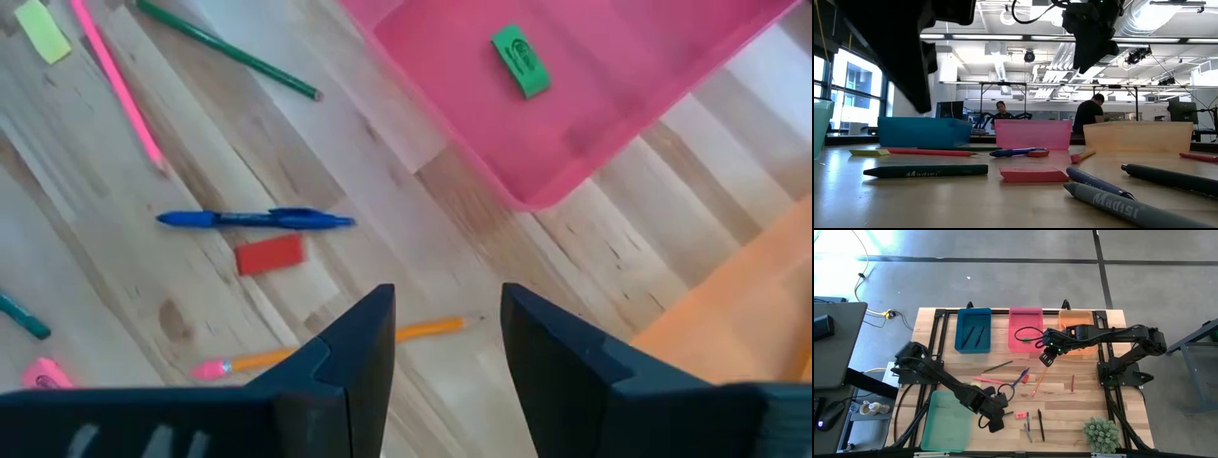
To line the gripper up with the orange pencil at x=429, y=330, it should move 0.1 centimetres left and 10.2 centimetres down.
